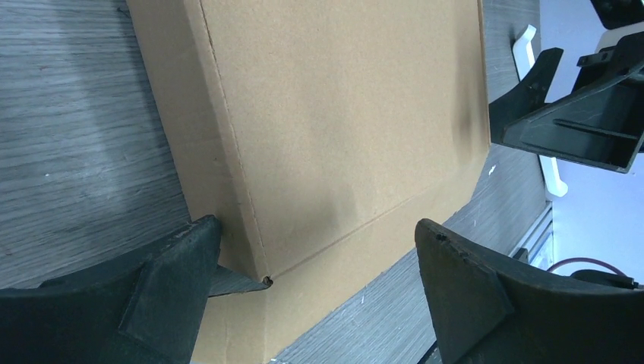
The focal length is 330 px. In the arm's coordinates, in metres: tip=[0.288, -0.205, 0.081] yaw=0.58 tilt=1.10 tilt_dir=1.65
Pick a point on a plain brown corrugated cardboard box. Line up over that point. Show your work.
Plain brown corrugated cardboard box: at (320, 96)
Where the gripper would land: (306, 222)
Gap right in the image ~ 0.007 m
Gap up in the image ~ 0.060 m
Image right, in the arm's axes = (cos(yaw), sin(yaw)) = (cos(0.58), sin(0.58)) = (0.836, 0.548)
Image up, in the arm's axes = (-sin(yaw), cos(yaw)) = (-0.548, 0.836)
Move = gap right * image right + gap up * image up = 0.007 * (0.836, 0.548) + 0.060 * (-0.548, 0.836) = (-0.027, 0.054) m
New position = tip + move = (0.288, -0.205) + (-0.027, 0.054) = (0.261, -0.151) m
Length of the move = sqrt((-0.027)**2 + 0.054**2) = 0.060 m
Lined up to begin with (within 0.02 m)? 0.060 >= 0.02, so no
